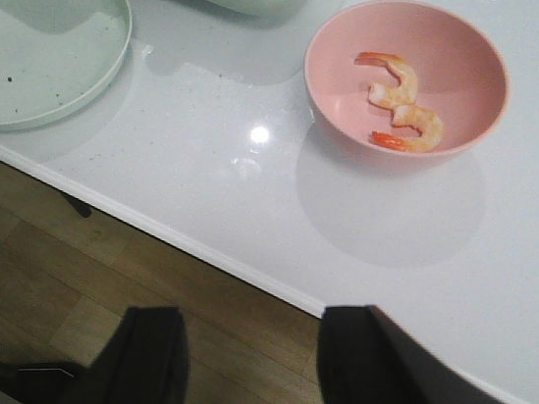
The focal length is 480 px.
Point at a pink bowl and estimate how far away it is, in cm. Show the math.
Pixel: (457, 64)
Opposite edges: (311, 104), (501, 61)
Span in pixels = sqrt((501 - 311)^2 + (104 - 61)^2) = 195 px
Actual span ≈ 13.5 cm
Distance from the camera = focal length * actual span / span in pixels = 480 * 13.5 / 195 = 33.2 cm
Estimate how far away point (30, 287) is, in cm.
110.8
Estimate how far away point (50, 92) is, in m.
0.381
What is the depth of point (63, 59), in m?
0.397
